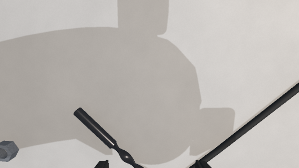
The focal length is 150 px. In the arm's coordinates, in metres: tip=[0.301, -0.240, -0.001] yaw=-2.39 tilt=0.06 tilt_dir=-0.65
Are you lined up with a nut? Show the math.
Nut: pixel (3, 153)
Where the gripper would land: (150, 154)
Gap right in the picture ≈ -0.137 m
Gap up in the picture ≈ 0.002 m
Picture right, in the arm's axes = (cos(yaw), sin(yaw)) = (cos(-2.39), sin(-2.39)) = (-0.731, -0.683)
Picture up, in the arm's axes = (-sin(yaw), cos(yaw)) = (0.683, -0.731)
Move = gap right × picture right + gap up × picture up = -0.137 × (-0.731, -0.683) + 0.002 × (0.683, -0.731) = (0.102, 0.092) m
New position = tip + move = (0.301, -0.240) + (0.102, 0.092) = (0.403, -0.148) m
Length of the move = √(0.102² + 0.092²) = 0.137 m
Lined up (within 0.02 m)? 0.137 ≥ 0.02, so no
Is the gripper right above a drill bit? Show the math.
Drill bit: pixel (112, 144)
Where the gripper would land: (150, 154)
Gap right in the picture ≈ -0.032 m
Gap up in the picture ≈ 0.014 m
Picture right, in the arm's axes = (cos(yaw), sin(yaw)) = (cos(-2.39), sin(-2.39)) = (-0.731, -0.683)
Picture up, in the arm's axes = (-sin(yaw), cos(yaw)) = (0.683, -0.731)
Move = gap right × picture right + gap up × picture up = -0.032 × (-0.731, -0.683) + 0.014 × (0.683, -0.731) = (0.033, 0.012) m
New position = tip + move = (0.301, -0.240) + (0.033, 0.012) = (0.334, -0.228) m
Length of the move = √(0.033² + 0.012²) = 0.035 m
Lined up (within 0.02 m)? 0.035 ≥ 0.02, so no
